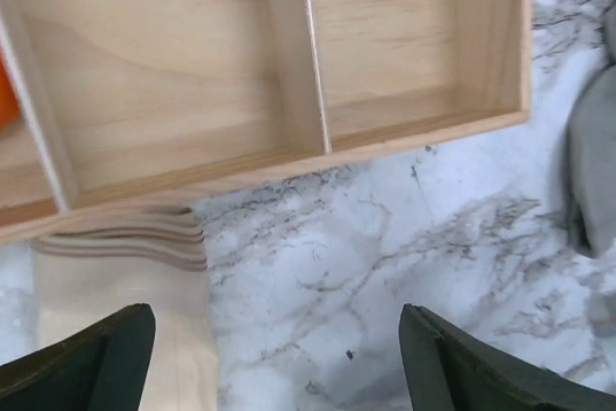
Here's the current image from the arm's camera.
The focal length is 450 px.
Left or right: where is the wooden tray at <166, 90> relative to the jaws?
Left
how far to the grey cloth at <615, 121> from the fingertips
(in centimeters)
Roughly 29.1 centimeters
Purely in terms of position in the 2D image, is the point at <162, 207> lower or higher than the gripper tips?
Higher
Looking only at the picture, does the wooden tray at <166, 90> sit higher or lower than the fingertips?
Higher
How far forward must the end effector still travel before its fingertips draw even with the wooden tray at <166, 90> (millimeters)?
Roughly 112 millimeters
